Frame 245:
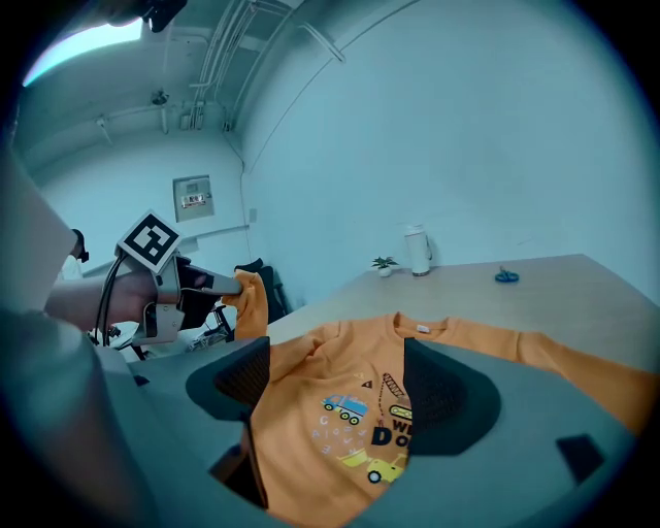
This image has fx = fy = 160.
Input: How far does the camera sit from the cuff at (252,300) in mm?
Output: 251
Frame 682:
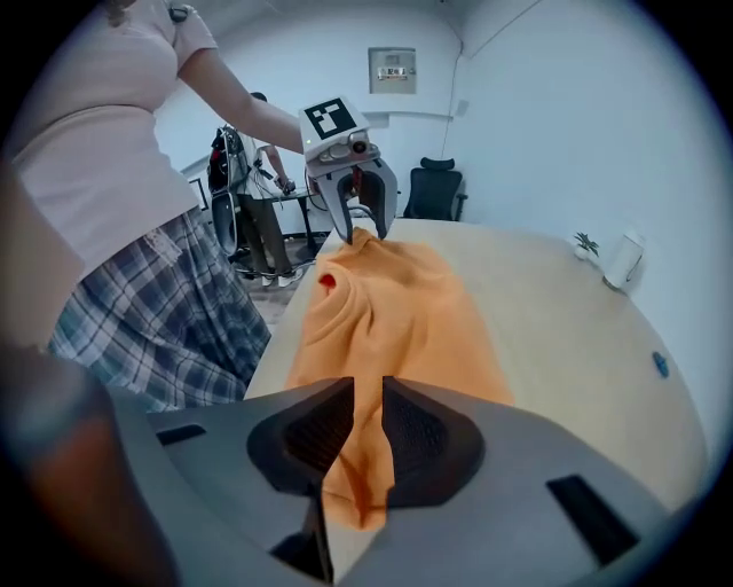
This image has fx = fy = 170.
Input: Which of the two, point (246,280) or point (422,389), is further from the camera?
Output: point (246,280)
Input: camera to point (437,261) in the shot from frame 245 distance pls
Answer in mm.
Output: 596
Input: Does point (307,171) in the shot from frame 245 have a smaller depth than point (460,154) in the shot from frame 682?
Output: Yes
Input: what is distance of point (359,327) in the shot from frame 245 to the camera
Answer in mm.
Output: 322
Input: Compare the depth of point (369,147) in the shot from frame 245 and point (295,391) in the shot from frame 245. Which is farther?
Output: point (369,147) in the shot from frame 245
